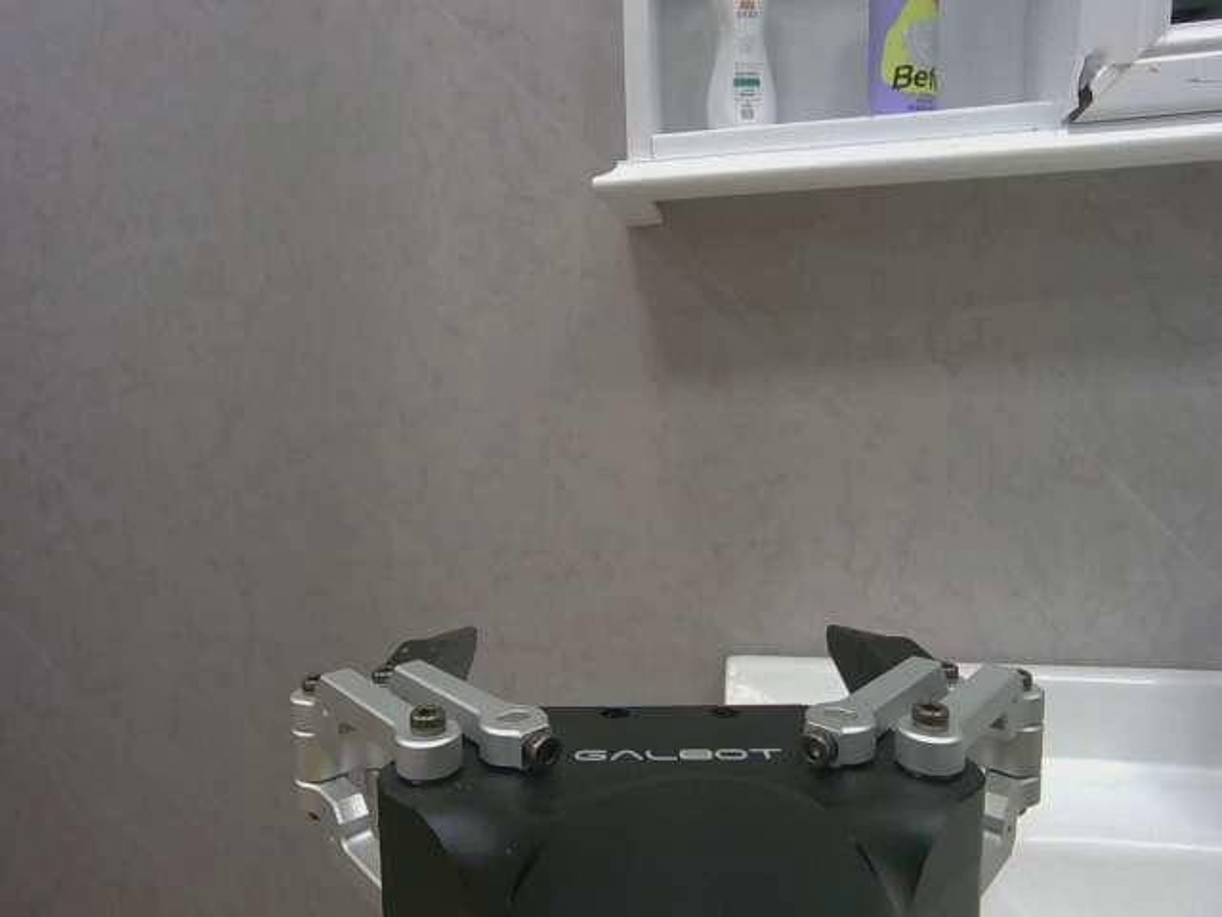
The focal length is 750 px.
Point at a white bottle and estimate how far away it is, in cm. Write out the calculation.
Position in the image: (739, 86)
Endpoints: (715, 63), (768, 63)
Apparent size = 768 - 715 = 53 px
Real size ≈ 3.7 cm
Depth = focal length * real size / apparent size = 750 * 3.7 / 53 = 52.4 cm
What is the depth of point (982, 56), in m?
0.545
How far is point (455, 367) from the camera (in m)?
0.659
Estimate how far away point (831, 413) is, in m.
0.603
